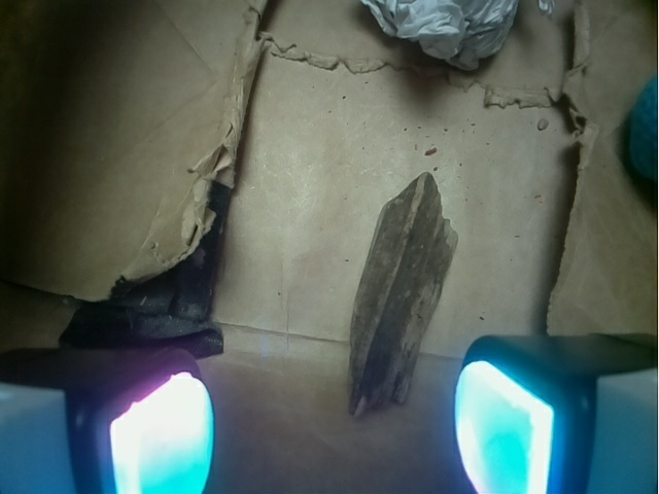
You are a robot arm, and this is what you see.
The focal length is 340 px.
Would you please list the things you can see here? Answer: Torn brown cardboard, a piece of weathered wood, a crumpled white wad, some black material, part of a blue object and two glowing gripper fingers.
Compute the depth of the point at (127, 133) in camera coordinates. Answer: 114 millimeters
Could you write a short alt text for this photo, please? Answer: A gripper's view of a splintered piece of wood on torn cardboard.
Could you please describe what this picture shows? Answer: A flat, jagged piece of dark, weathered wood lies on torn brown cardboard between two brightly glowing gripper fingers, with a crumpled white wad at the top and part of a blue object at the right edge.
